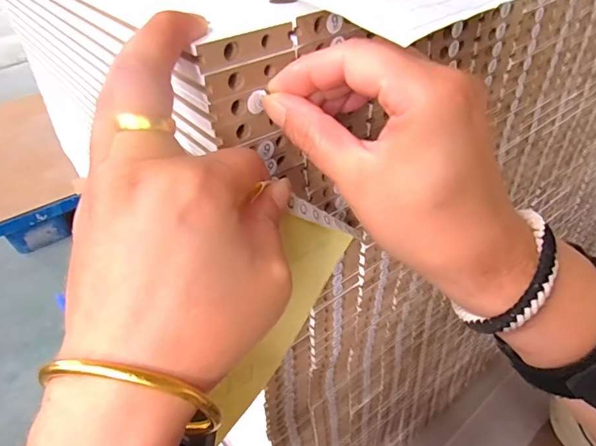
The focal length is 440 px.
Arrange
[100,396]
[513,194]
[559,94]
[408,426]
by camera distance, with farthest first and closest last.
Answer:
[408,426], [513,194], [559,94], [100,396]

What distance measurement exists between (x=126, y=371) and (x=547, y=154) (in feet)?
1.617

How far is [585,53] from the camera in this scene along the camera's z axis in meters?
0.417

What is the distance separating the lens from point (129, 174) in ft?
0.506

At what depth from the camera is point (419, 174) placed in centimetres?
16.2

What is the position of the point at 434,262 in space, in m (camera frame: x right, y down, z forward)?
(0.054, 0.016, 0.175)

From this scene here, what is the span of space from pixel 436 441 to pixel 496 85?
61.9cm

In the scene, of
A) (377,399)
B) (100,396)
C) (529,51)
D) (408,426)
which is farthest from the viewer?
(408,426)

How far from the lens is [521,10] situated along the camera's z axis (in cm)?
30.7

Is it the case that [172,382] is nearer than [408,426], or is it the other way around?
[172,382]

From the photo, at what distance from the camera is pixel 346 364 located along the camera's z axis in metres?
0.430

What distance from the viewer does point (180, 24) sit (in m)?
0.171

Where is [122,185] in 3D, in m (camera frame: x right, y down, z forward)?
(-0.061, -0.013, 0.154)

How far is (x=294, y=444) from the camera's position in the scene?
0.448 m

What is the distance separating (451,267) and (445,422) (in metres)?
0.682

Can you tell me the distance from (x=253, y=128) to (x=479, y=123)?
0.335 ft

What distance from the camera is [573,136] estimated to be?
512mm

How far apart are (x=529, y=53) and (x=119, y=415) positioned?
1.222ft

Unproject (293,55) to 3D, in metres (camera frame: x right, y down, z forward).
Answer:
(-0.002, -0.078, 0.206)

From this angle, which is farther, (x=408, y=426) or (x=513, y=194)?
(x=408, y=426)

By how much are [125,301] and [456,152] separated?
0.126m

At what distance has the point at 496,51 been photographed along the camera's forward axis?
1.036ft
